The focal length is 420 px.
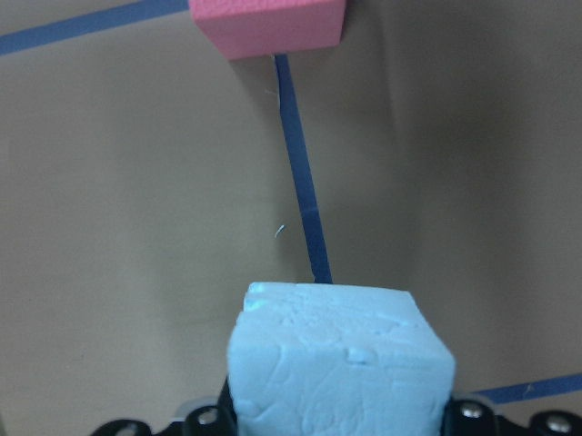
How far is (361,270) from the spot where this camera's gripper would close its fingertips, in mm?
79

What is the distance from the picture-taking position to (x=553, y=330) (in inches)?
8.96

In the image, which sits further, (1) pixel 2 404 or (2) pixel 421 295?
(1) pixel 2 404

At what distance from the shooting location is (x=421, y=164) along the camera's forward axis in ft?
0.724

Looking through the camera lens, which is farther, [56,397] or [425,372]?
[56,397]

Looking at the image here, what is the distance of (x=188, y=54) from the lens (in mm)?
220

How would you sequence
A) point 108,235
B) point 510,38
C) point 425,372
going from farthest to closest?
point 108,235
point 510,38
point 425,372

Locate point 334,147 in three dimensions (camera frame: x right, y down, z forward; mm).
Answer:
(21, -38, 222)

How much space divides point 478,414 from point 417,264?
0.126 metres

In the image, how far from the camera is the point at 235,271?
0.233 metres

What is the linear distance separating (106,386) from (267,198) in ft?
0.477

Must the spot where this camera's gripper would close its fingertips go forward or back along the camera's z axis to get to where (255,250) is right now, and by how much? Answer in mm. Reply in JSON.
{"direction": "forward", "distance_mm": 71}

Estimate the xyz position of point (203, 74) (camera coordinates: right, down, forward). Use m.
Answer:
(-0.047, -0.076, 0.221)

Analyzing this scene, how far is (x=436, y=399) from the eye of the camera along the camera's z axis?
110mm

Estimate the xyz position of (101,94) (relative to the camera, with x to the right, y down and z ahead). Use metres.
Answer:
(-0.103, -0.067, 0.225)

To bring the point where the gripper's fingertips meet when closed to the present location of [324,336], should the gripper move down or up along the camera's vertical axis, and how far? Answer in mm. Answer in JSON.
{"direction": "up", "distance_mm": 25}

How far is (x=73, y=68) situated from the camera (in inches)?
8.82

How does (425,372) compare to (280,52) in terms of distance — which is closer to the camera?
(425,372)

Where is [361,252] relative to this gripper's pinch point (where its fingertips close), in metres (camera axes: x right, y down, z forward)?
(0.024, -0.040, 0.068)

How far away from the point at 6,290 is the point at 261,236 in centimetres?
15.1

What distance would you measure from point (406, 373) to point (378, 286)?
0.121m

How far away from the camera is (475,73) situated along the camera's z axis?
0.701 feet

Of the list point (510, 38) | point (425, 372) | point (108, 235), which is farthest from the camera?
point (108, 235)

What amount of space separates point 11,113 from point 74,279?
0.317 ft

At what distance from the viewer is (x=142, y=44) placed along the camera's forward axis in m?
0.221

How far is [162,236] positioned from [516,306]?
19.6cm

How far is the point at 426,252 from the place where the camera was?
226 millimetres
